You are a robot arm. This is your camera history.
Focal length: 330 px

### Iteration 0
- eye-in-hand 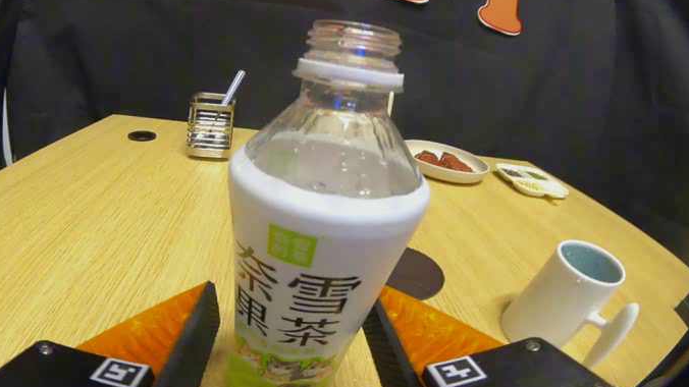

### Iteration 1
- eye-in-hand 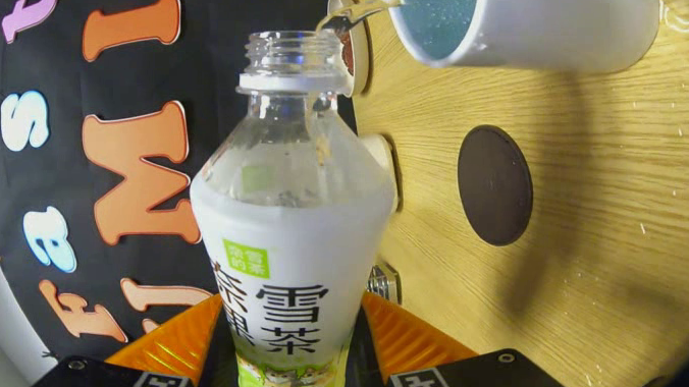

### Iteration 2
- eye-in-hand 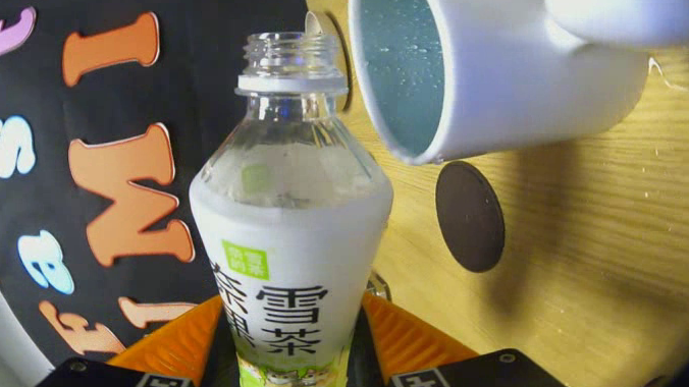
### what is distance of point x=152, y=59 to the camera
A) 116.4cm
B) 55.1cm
B) 55.1cm

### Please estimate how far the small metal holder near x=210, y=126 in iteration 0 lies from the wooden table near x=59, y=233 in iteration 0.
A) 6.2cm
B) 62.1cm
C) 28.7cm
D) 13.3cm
C) 28.7cm

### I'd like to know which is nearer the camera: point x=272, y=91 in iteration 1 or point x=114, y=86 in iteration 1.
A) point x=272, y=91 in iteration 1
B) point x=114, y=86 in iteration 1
A) point x=272, y=91 in iteration 1

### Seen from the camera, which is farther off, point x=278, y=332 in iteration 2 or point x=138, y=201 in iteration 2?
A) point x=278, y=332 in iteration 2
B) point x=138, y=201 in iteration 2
B) point x=138, y=201 in iteration 2

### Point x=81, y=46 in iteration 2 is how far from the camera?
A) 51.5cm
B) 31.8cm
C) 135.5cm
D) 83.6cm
A) 51.5cm

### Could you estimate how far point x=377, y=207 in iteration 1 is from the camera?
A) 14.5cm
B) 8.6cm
B) 8.6cm

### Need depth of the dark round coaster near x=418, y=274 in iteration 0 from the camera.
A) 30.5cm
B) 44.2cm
A) 30.5cm

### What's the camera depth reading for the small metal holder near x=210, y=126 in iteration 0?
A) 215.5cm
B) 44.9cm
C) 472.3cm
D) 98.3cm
B) 44.9cm

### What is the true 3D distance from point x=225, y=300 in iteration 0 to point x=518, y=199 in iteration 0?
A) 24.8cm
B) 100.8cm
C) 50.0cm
C) 50.0cm

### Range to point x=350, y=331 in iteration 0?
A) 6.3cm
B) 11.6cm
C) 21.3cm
B) 11.6cm

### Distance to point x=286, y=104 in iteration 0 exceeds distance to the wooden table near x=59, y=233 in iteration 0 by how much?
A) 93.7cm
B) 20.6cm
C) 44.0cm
C) 44.0cm

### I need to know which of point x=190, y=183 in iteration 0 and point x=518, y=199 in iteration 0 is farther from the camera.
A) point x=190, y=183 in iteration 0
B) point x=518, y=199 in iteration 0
B) point x=518, y=199 in iteration 0

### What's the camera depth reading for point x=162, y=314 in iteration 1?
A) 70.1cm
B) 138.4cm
A) 70.1cm

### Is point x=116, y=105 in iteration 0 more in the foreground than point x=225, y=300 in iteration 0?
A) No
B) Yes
A) No

